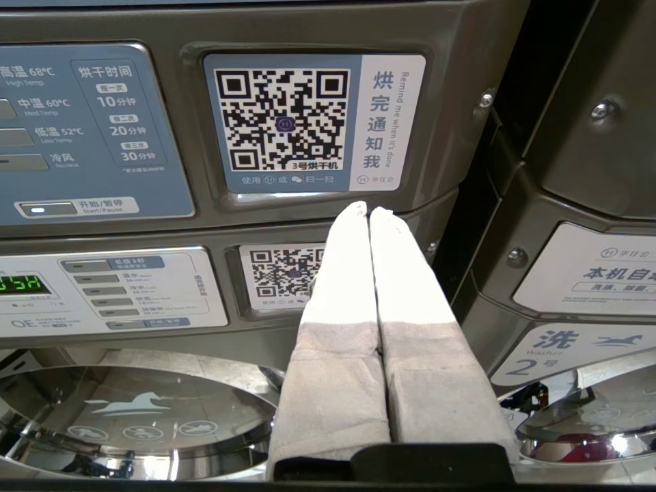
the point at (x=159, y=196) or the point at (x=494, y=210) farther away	The point at (x=494, y=210)
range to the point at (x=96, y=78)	0.197 meters
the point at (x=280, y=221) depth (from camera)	0.286 meters
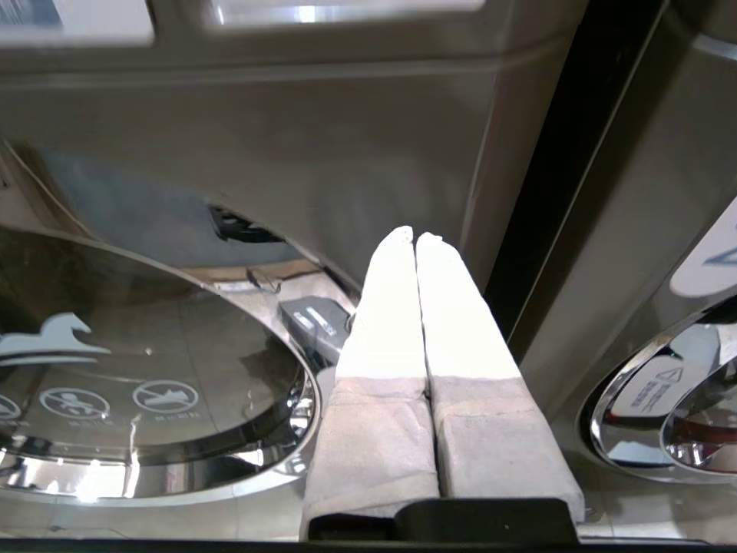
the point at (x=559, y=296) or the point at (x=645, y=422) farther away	The point at (x=645, y=422)
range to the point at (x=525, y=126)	0.260 meters
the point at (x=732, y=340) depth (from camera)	0.393 meters
